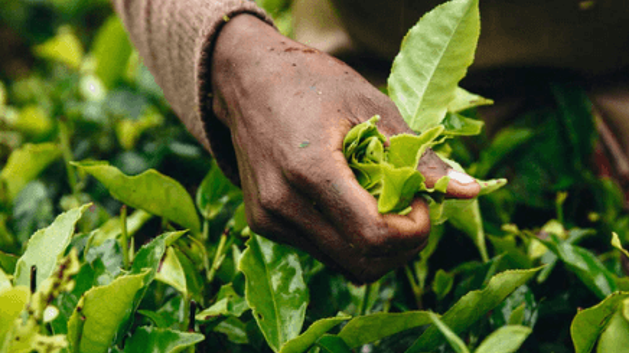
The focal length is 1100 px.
### If I'm looking through this camera, how far away is the handful of tea leaves at [423, 105]?
Relative to the camera, the handful of tea leaves at [423, 105] sits at a depth of 43.7 centimeters.

### What depth would a depth sensor at the camera report for the tea leaf at [434, 61]?
The camera depth at the tea leaf at [434, 61] is 43.1 centimeters.

### What's the distance to the ribbed knit cuff at [205, 88] from the camera position?
Along the camera's viewing axis, the ribbed knit cuff at [205, 88] is 50.3 centimeters out.

